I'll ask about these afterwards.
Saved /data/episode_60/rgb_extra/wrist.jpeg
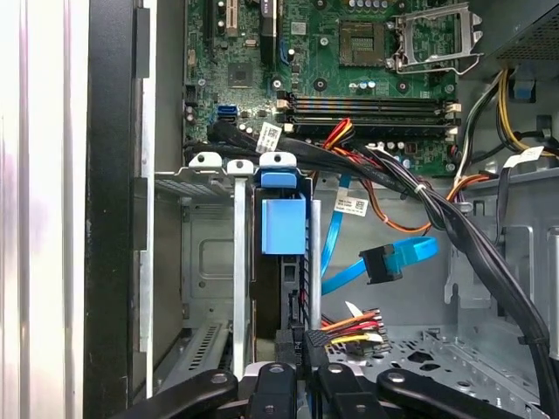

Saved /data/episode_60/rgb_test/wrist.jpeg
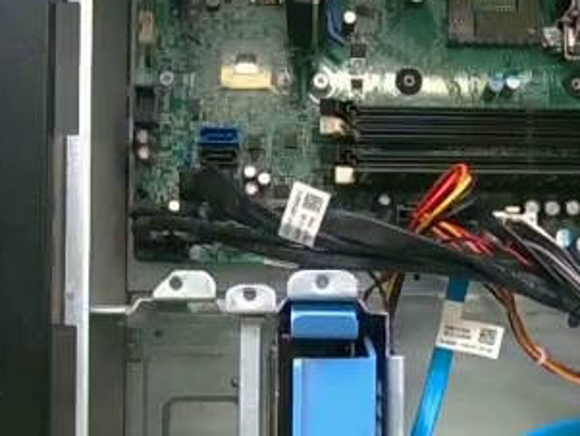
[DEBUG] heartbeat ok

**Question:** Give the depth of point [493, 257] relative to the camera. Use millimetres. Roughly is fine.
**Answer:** 280 millimetres

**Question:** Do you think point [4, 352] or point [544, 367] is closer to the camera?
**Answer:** point [4, 352]

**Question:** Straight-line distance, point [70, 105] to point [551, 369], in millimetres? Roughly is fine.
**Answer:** 233 millimetres

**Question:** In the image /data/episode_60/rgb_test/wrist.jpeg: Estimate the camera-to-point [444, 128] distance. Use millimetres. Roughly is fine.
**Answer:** 330 millimetres

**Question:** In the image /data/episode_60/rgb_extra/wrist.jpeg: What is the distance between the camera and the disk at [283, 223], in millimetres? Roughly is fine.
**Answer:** 165 millimetres

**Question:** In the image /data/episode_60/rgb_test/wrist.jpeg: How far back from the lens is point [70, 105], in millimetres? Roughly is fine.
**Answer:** 184 millimetres

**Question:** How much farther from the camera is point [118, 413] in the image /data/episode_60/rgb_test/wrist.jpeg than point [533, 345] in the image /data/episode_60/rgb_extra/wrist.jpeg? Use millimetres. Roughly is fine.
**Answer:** 130 millimetres

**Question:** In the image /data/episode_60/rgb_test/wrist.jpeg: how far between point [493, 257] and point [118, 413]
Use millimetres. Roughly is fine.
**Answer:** 169 millimetres

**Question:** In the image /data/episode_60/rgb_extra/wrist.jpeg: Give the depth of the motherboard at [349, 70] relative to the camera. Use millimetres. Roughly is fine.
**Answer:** 311 millimetres

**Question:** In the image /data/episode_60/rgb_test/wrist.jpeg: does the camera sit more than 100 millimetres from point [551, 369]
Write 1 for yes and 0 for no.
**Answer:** 1

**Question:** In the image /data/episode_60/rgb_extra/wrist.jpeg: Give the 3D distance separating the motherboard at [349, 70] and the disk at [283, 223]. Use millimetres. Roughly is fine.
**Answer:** 208 millimetres

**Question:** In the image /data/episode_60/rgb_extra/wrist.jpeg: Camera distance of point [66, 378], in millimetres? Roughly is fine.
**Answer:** 315 millimetres

